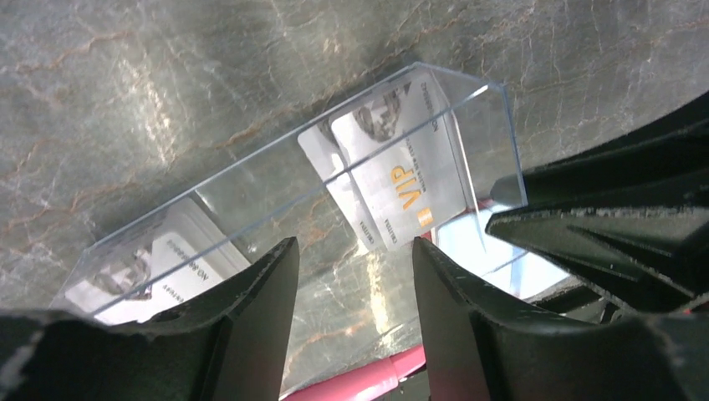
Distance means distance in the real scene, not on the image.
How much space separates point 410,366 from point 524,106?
21.6 centimetres

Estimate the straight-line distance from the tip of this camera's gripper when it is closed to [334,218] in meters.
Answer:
0.06

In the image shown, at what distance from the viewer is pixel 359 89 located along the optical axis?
180 mm

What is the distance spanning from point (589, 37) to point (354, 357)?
26.4 centimetres

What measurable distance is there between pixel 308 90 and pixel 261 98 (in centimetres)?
2.2

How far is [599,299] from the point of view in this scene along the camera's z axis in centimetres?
35.4

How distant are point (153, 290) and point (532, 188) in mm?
184

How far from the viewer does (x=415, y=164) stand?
0.20 meters

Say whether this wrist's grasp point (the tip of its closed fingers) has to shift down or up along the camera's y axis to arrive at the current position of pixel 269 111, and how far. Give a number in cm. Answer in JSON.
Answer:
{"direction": "up", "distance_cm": 6.1}

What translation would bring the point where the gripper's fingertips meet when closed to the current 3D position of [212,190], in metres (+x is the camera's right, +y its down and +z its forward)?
(-0.072, -0.024, 0.031)

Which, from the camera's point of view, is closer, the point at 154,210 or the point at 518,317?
the point at 518,317

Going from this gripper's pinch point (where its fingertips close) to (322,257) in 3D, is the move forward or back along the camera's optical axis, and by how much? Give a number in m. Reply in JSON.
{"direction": "forward", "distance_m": 0.072}

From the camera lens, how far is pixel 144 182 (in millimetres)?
168

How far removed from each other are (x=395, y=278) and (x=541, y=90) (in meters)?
0.15

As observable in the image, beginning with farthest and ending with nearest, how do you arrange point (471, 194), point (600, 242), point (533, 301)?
point (533, 301), point (471, 194), point (600, 242)

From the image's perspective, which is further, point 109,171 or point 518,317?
point 109,171

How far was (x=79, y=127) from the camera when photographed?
0.490 feet

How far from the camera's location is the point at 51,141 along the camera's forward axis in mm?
149

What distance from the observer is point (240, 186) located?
0.18m

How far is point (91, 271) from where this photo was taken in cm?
15.3

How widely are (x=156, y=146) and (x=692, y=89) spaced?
344 millimetres

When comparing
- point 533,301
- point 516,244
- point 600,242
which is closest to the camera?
point 600,242

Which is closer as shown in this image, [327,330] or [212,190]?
[212,190]

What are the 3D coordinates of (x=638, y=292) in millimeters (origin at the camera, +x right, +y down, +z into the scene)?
(121, 40, 157)

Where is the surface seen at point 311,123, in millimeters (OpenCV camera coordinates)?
(-24, -39, 180)

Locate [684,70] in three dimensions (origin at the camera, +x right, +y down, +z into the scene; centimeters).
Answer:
(21.9, -8.9, 24.3)

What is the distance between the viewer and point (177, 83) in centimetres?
15.3
